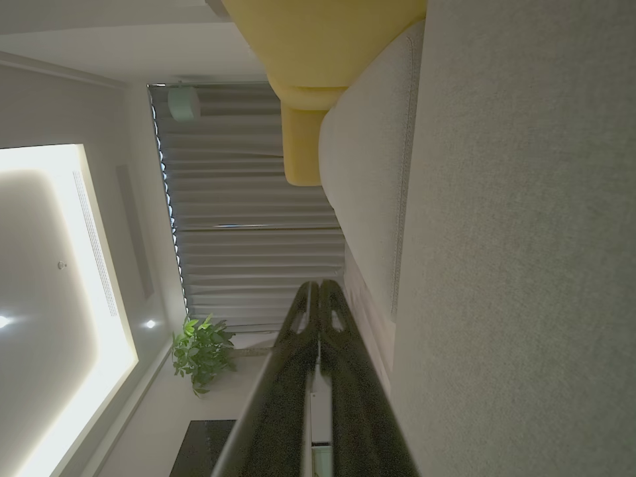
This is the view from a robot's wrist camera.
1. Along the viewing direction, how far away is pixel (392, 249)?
roughly 61 cm
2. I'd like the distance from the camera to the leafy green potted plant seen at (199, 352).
roughly 334 cm
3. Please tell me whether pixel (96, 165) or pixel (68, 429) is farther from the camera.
pixel (96, 165)
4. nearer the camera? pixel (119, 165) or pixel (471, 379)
pixel (471, 379)
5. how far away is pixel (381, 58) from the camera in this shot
roughly 64 cm
